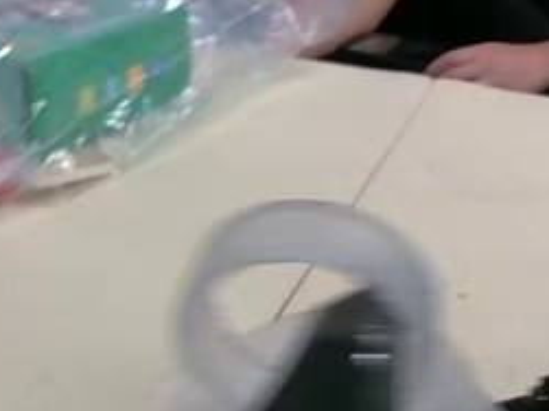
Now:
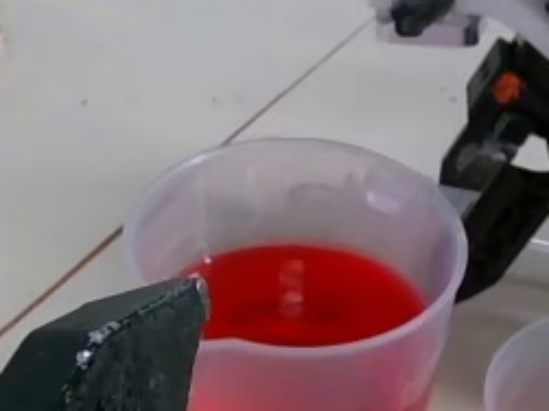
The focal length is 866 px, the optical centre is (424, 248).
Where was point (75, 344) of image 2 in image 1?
on the gripper
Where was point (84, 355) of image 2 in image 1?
on the gripper
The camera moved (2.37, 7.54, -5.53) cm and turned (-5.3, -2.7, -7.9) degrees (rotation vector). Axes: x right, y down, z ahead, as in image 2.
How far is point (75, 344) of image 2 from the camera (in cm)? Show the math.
In image 1: it moves with the camera, so can't triangulate
Depth: about 7.3 cm
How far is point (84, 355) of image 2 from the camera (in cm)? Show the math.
In image 1: it moves with the camera, so can't triangulate
Depth: about 7.2 cm
